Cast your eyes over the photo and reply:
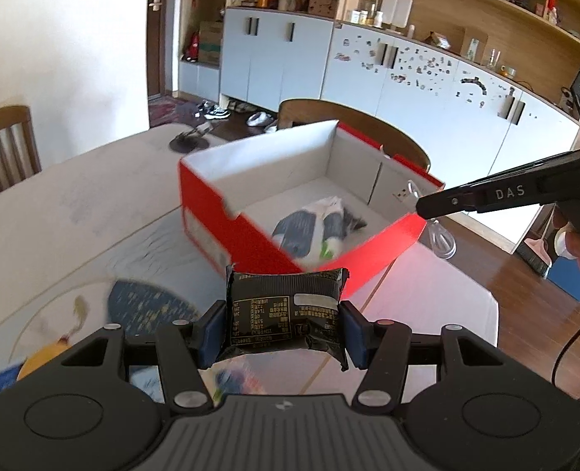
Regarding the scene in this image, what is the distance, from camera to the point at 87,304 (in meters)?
0.288

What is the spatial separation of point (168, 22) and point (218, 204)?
116.35 inches

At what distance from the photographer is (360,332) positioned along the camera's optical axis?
0.098 meters

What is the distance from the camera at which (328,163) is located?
52.1cm

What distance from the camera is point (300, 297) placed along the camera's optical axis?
0.120 m

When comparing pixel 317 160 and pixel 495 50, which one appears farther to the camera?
pixel 495 50

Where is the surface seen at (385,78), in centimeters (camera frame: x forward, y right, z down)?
(166.6, 58.0, -94.7)

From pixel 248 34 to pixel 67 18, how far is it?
1.593m

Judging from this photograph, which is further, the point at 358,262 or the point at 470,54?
the point at 470,54

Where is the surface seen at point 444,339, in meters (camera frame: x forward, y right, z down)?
(0.084, 0.047, 0.032)

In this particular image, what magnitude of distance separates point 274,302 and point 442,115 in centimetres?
185.8

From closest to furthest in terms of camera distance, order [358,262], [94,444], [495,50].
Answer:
1. [94,444]
2. [358,262]
3. [495,50]

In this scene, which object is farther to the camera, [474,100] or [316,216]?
[474,100]

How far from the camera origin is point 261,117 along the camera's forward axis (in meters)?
2.369

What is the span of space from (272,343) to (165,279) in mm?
259

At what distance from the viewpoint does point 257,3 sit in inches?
77.31

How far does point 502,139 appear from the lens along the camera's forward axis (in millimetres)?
1416

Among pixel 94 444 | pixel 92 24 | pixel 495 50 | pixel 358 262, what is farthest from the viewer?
pixel 495 50

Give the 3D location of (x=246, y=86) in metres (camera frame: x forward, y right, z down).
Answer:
(2.270, -0.343, -1.181)

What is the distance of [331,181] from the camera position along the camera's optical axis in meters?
0.526

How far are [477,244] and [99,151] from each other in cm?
196.6

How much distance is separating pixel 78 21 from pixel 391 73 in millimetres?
1640

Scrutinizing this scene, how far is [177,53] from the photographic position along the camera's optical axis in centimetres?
245.2
